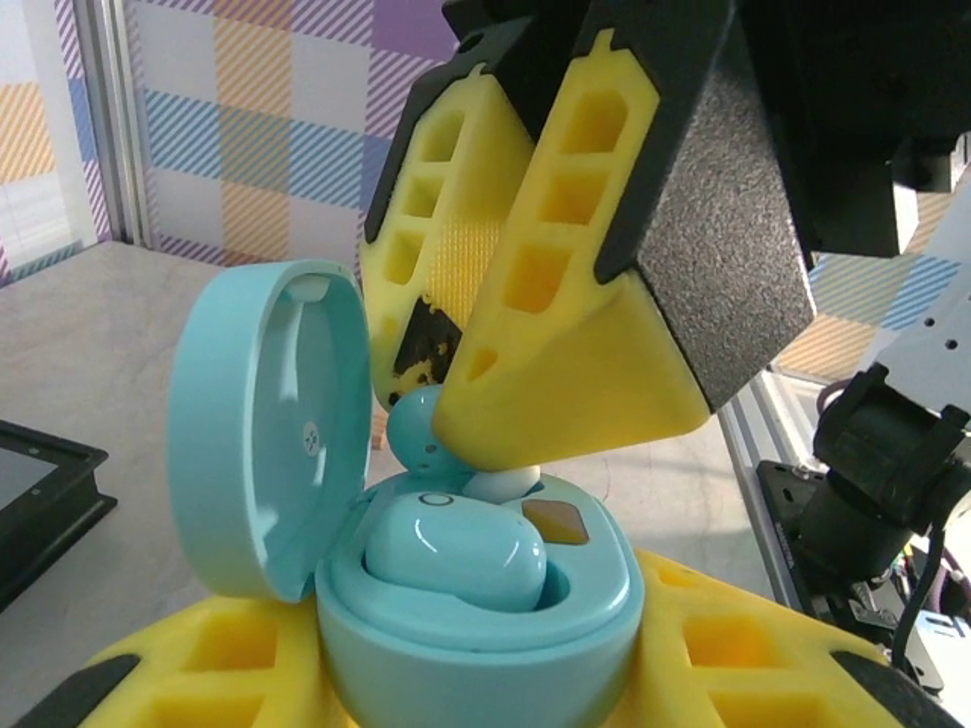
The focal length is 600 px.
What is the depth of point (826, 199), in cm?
10.9
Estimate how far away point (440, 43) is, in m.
0.61
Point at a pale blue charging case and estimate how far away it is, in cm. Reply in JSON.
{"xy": [275, 508], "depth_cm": 7.2}
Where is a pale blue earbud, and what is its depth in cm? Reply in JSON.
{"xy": [471, 549], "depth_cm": 6.3}
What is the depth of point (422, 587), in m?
0.06
